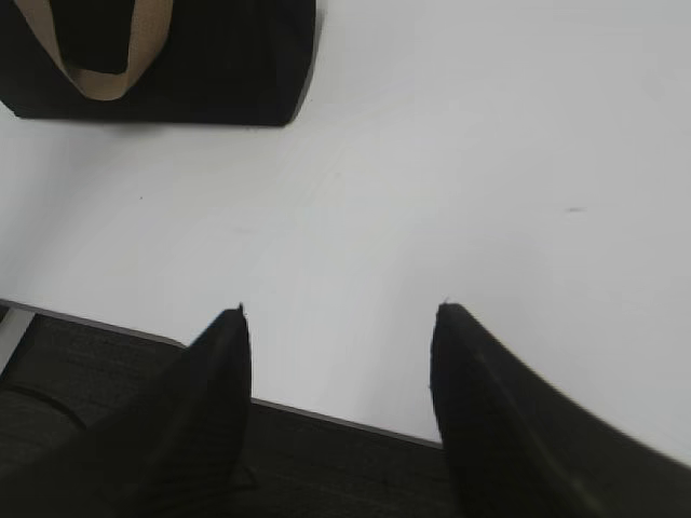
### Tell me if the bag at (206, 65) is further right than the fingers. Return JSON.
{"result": false}

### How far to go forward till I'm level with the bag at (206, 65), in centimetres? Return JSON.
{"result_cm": 29.7}

